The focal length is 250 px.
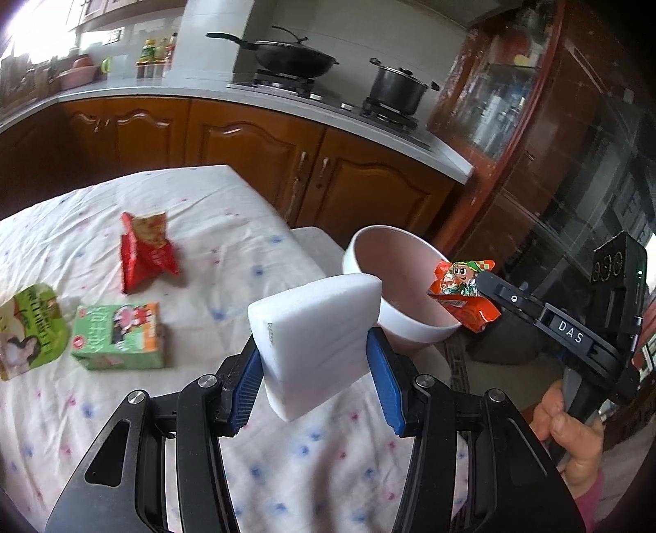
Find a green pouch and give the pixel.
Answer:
(29, 328)

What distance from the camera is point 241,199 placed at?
36.2 cm

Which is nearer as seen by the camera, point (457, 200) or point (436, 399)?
point (436, 399)

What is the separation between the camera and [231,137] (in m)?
0.690

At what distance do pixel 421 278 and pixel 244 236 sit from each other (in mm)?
312

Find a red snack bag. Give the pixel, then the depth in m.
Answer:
(144, 250), 0.199 m

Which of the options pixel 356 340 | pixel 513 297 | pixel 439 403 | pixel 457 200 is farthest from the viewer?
pixel 457 200

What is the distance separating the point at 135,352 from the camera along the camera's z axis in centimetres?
14.6

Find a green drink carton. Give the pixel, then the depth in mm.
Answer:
[119, 340], 147 mm

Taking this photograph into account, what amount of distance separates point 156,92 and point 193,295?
823mm

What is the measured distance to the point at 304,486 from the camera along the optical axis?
13.6 cm

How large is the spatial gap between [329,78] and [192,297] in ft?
3.893

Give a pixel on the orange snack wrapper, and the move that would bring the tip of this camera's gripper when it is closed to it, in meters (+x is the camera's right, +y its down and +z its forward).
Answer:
(463,295), offset (0.123, -0.013, 0.053)

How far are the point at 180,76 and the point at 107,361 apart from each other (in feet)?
3.942

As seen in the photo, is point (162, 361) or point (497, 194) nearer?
point (162, 361)

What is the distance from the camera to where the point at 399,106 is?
0.767 m

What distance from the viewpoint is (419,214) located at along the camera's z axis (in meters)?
0.806

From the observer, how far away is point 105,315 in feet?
0.507

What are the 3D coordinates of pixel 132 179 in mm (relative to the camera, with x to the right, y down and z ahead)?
(-313, -153, 328)

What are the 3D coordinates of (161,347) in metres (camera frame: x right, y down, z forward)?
(-0.125, 0.063, 0.171)

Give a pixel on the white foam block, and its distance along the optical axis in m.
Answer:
[316,340], 0.098 m

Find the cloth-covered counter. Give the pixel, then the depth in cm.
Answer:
(230, 230), 31.3 cm

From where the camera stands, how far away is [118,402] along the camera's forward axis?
135mm
